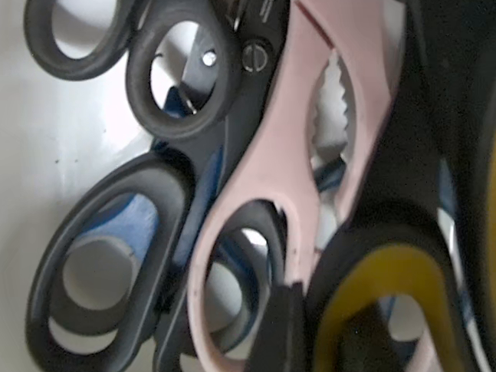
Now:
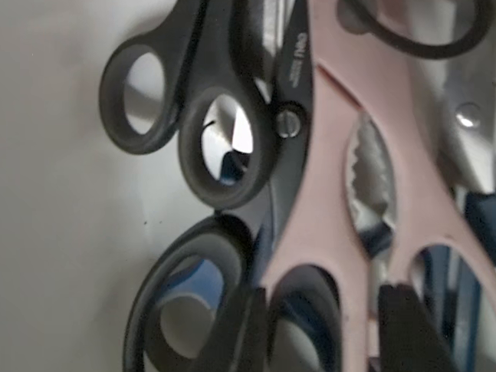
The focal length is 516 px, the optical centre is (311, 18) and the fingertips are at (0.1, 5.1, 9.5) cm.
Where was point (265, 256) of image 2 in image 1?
[207, 196]
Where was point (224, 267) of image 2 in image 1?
[161, 205]
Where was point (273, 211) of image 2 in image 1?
[223, 148]
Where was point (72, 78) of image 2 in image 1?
out of view
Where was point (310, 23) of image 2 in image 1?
out of view
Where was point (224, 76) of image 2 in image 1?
[194, 0]
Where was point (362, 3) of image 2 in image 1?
out of view
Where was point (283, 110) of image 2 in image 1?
[250, 44]
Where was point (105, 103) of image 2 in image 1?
[32, 19]
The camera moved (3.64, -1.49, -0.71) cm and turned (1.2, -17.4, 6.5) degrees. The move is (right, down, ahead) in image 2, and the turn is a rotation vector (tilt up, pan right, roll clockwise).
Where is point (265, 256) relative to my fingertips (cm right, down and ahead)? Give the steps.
Match in image 1: (207, 196)
Lens distortion: small
With the camera's turn undone = (207, 196) rotated by (-1.2, 17.4, -6.5) degrees = (386, 208)
Disparity in x = 386 − 265 = 121 px
Pixels from centre = 386 − 311 = 75 px
Depth = (focal length × move right − pixels from centre × move ahead) / disparity = (516 × 3.64 − 75 × (-0.71)) / 121 = (1878.24 − (-53.25)) / 121 = 1931.49 / 121 = 16.0 cm
Right of the camera ≈ -1.4 cm
Down from the camera ≈ 6.9 cm
Offset = (right, down, depth) − fingertips = (-1.4, 6.9, 16.0) − (0.1, 5.1, 9.5) = (-1.5, 1.8, 6.5) cm
Between the fingers? no
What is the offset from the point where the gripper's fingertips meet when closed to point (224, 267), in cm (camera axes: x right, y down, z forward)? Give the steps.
Match in image 1: (161, 205)
Lens distortion: small
With the camera's turn undone = (161, 205) rotated by (-1.2, 17.4, -6.5) degrees = (343, 217)
Disparity in x = 343 − 224 = 119 px
Pixels from centre = 343 − 311 = 32 px
Depth = (focal length × move right − pixels from centre × move ahead) / disparity = (516 × 3.64 − 32 × (-0.71)) / 119 = (1878.24 − (-22.72)) / 119 = 1900.96 / 119 = 16.0 cm
Right of the camera ≈ -2.7 cm
Down from the camera ≈ 7.2 cm
Offset = (right, down, depth) − fingertips = (-2.7, 7.2, 16.0) − (0.1, 5.1, 9.5) = (-2.8, 2.1, 6.5) cm
Between the fingers? no
